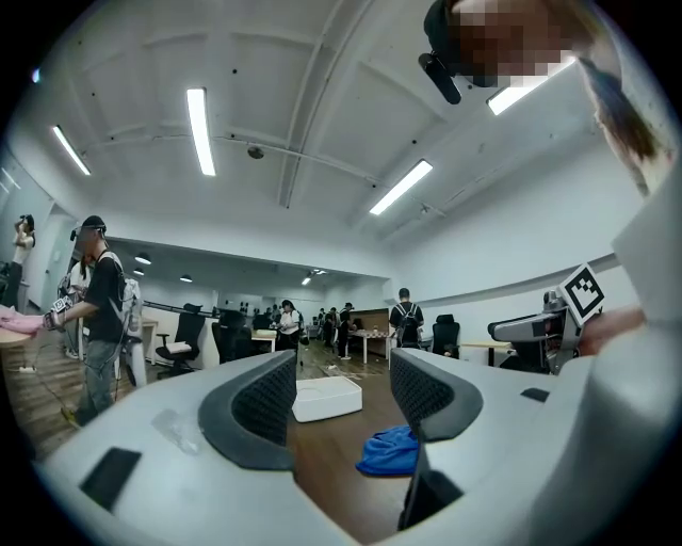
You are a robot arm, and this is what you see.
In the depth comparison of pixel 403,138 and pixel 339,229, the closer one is pixel 403,138.
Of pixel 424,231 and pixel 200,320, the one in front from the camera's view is pixel 200,320.
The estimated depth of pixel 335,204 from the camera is 3.2 metres.
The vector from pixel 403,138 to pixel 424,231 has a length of 2.0 metres.
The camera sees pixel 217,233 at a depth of 2.4 metres.
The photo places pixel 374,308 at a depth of 4.4 metres.
